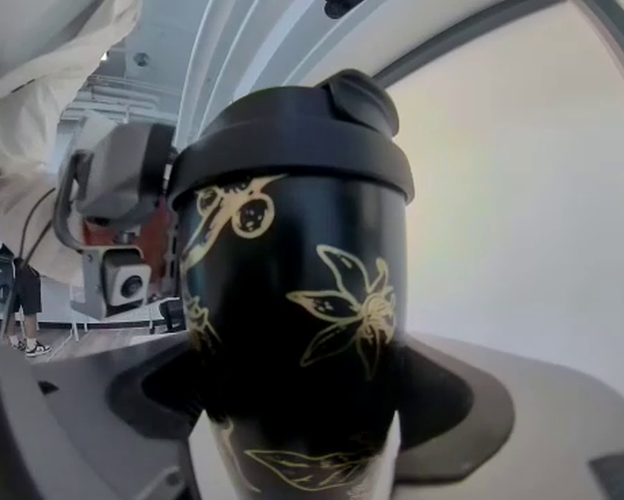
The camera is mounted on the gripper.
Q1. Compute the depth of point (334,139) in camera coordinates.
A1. 2.6 inches.

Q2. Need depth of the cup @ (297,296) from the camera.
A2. 2.6 inches.

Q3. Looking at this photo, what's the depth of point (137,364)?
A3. 2.5 inches.

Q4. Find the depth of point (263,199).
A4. 2.5 inches.

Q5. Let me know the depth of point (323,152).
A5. 2.5 inches.

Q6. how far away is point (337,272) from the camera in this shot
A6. 2.7 inches.

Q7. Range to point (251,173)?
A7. 2.5 inches.

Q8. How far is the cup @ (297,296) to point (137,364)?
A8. 3.0 inches.

